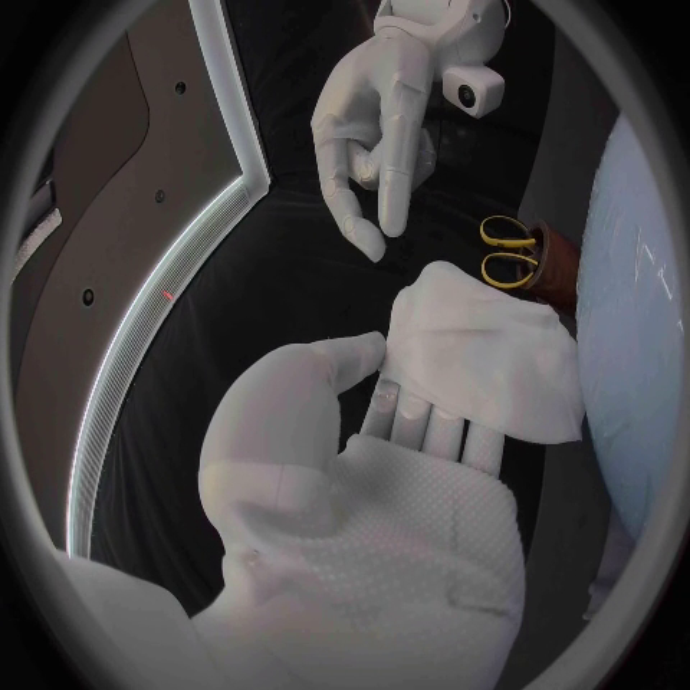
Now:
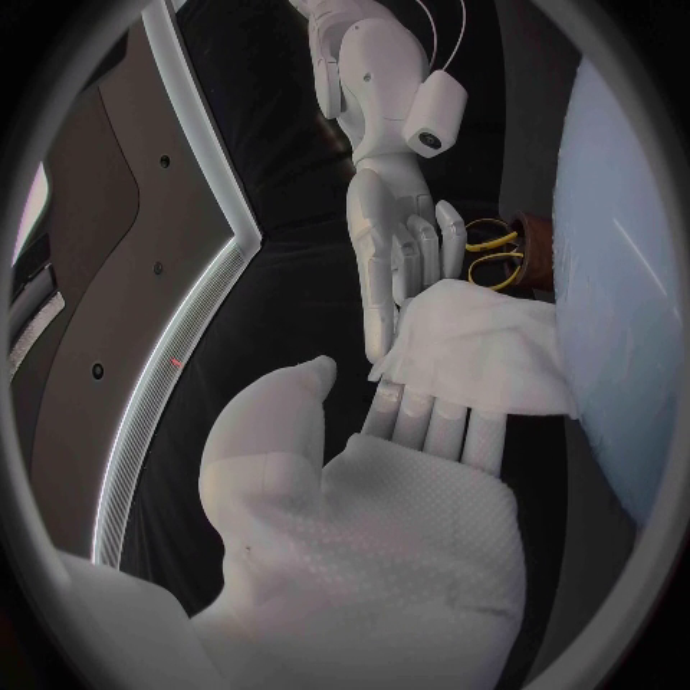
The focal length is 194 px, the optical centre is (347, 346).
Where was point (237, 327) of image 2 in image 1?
[235, 268]
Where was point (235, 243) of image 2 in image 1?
[241, 182]
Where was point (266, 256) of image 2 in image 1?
[273, 201]
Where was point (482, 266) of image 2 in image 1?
[496, 261]
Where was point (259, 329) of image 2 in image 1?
[257, 274]
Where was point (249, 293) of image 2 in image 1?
[251, 236]
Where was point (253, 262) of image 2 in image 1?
[259, 205]
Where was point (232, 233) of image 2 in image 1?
[240, 171]
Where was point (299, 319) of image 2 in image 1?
[299, 271]
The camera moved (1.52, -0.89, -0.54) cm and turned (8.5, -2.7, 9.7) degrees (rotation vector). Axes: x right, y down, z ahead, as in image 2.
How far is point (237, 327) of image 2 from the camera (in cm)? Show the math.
Same point in image 1: (235, 268)
Lens distortion: too large to triangulate
Depth ≈ 100.9 cm
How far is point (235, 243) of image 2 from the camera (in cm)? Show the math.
Same point in image 1: (241, 182)
Lens distortion: too large to triangulate
Depth ≈ 124.6 cm
